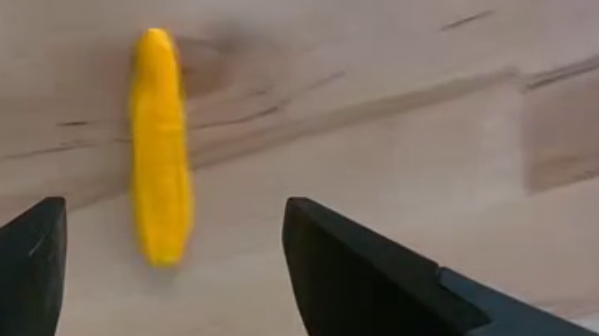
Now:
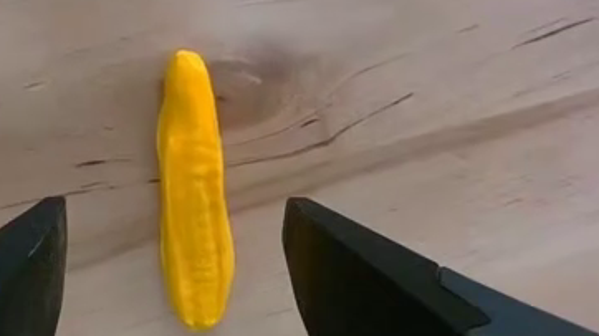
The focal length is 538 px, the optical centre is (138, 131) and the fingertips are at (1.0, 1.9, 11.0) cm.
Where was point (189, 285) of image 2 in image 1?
[154, 228]
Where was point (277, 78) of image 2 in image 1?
[233, 53]
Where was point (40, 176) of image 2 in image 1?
[26, 135]
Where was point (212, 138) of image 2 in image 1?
[176, 106]
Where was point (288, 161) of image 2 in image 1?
[241, 125]
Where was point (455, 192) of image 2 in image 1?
[381, 155]
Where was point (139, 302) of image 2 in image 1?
[111, 243]
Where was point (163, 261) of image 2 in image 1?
[133, 209]
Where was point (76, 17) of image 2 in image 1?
out of view
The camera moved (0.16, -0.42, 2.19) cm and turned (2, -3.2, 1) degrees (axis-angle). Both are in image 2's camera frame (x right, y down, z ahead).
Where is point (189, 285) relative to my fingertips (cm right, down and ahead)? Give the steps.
Match in image 1: (154, 228)
Lens distortion: small
Without the rotation = (154, 228) rotated by (-2, 3.2, -1) degrees = (186, 247)
Shift in y = 247 - 285 = -38 px
Pixels from centre = 247 - 131 = 116 px
Depth = (focal length × move down - pixels from centre × move ahead) / shift = (538 × (-0.42) - 116 × 2.19) / (-38) = (-225.96 - 254.04) / (-38) = -480 / (-38) = 12.6 cm
Right of the camera = (x - centre x) × depth / focal length = (189 - 138) × 12.6 / 538 = 1.2 cm
Down from the camera = (y - centre y) × depth / focal length = (285 - 131) × 12.6 / 538 = 3.6 cm
From the fingertips = (right, down, depth) - fingertips = (1.2, 3.6, 12.6) - (1.0, 1.9, 11.0) = (0.2, 1.7, 1.6) cm
Between the fingers? no
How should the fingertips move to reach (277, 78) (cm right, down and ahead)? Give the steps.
Match in image 1: (233, 53)
Lens distortion: small
Without the rotation = (233, 53) rotated by (-2, 3.2, -1) degrees = (263, 69)
Shift in x = 263 - 277 = -14 px
Pixels from centre = 263 - 138 = 125 px
Depth = (focal length × move right - pixels from centre × move ahead) / shift = (538 × 0.16 - 125 × 2.19) / (-14) = (86.08 - 273.75) / (-14) = -187.67 / (-14) = 13.4 cm
Right of the camera = (x - centre x) × depth / focal length = (277 - 138) × 13.4 / 538 = 3.5 cm
Down from the camera = (y - centre y) × depth / focal length = (78 - 131) × 13.4 / 538 = -1.3 cm
From the fingertips = (right, down, depth) - fingertips = (3.5, -1.3, 13.4) - (1.0, 1.9, 11.0) = (2.5, -3.2, 2.4) cm
Between the fingers? no
